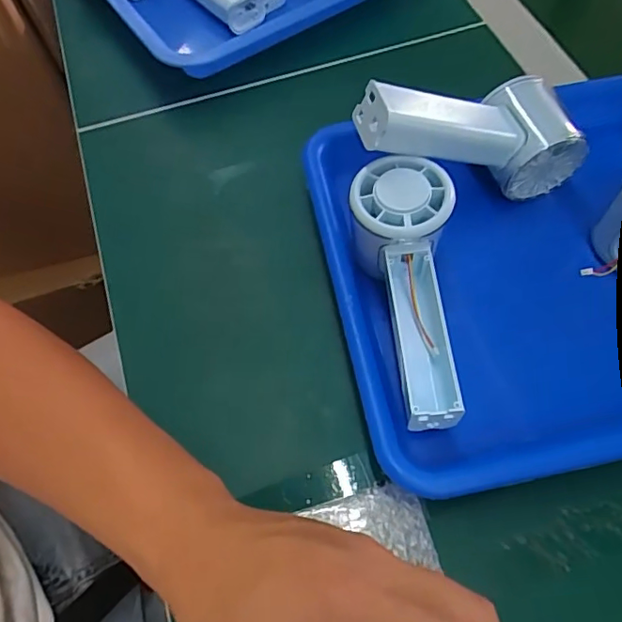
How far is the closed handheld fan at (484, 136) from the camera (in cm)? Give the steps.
Endpoints: (362, 142), (585, 138)
True size ≈ 13.6 cm
Size in the image = sqrt((585 - 362)^2 + (142 - 138)^2) = 223 px
Focal length ≈ 530 px
Distance from the camera = focal length * true size / size in the image = 530 * 13.6 / 223 = 32.3 cm
